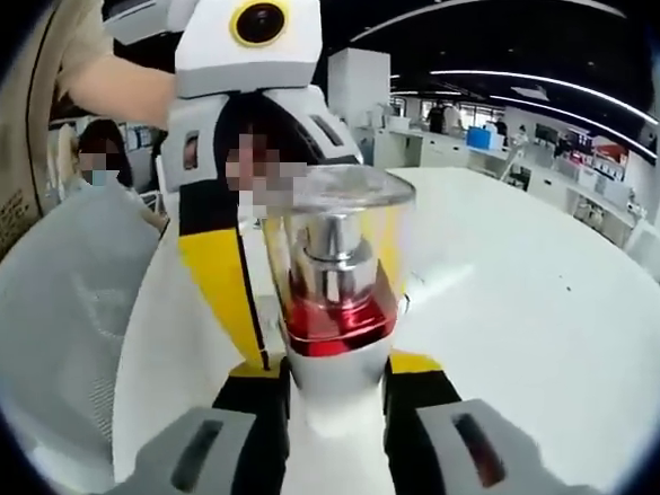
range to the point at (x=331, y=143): 0.109 m.
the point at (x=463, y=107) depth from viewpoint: 4.924 m.
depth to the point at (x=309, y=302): 0.066 m.
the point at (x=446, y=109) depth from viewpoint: 3.564 m.
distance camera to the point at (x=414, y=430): 0.050 m.
